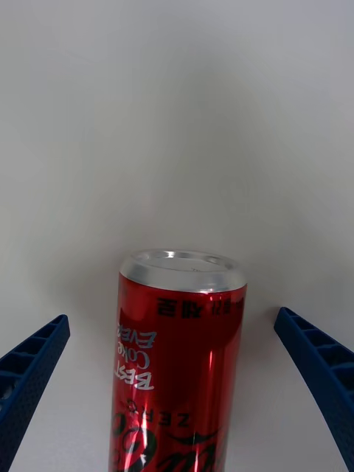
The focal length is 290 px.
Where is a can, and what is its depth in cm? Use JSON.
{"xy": [178, 361], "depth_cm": 9.9}
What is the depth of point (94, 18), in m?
0.146
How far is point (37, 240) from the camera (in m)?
0.167
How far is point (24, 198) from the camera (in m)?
0.167
